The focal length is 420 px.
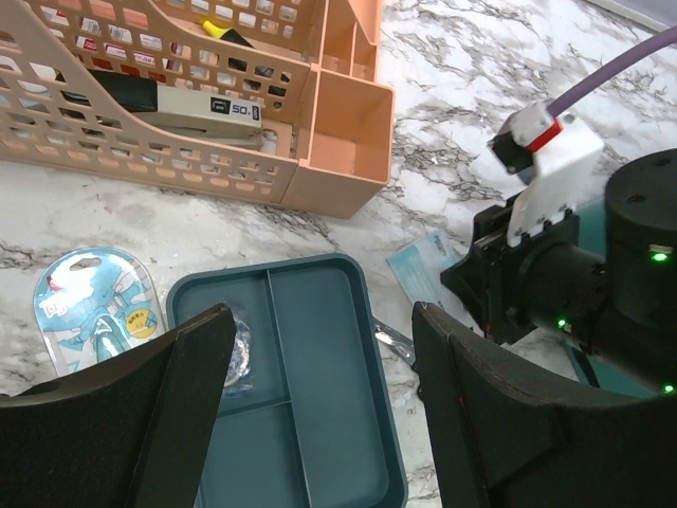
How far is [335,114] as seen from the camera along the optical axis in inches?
14.36

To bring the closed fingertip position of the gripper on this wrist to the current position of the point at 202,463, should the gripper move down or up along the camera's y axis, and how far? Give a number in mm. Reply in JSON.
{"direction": "down", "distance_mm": 38}

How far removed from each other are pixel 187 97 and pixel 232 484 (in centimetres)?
29.6

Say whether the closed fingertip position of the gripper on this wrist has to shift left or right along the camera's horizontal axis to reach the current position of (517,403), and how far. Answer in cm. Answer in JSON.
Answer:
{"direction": "right", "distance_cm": 3.5}

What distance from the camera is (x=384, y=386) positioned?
1.122 feet

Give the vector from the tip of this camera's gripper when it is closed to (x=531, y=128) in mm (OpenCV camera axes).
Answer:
(106, -87, 66)

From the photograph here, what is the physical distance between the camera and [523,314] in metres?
0.274

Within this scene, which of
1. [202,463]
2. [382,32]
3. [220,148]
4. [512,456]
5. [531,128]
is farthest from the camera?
[382,32]

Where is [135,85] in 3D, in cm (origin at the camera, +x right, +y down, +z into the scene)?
(-15.2, -12.8, 30.2)

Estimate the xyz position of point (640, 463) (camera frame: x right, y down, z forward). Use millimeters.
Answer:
(31, 21, 43)

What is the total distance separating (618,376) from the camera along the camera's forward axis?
14.93 inches

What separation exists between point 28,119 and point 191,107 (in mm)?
106

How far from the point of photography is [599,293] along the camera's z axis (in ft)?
0.740

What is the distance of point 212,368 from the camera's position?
12.3cm

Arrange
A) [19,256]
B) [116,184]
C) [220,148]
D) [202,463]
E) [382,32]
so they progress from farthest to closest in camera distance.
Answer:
[382,32], [116,184], [19,256], [220,148], [202,463]

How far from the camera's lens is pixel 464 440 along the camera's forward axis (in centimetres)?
9.1

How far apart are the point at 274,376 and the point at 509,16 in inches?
20.15

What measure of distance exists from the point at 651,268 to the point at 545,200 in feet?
0.271

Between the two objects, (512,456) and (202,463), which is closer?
(512,456)

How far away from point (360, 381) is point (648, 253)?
9.71 inches

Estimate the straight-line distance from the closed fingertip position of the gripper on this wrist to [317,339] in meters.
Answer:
0.212

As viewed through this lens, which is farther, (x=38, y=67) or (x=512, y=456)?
(x=38, y=67)

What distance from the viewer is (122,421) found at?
73 mm

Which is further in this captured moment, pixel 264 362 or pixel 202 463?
pixel 264 362

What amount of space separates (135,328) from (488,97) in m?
0.435

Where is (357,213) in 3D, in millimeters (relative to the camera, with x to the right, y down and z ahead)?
(14, -44, 395)

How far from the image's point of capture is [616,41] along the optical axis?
569 mm
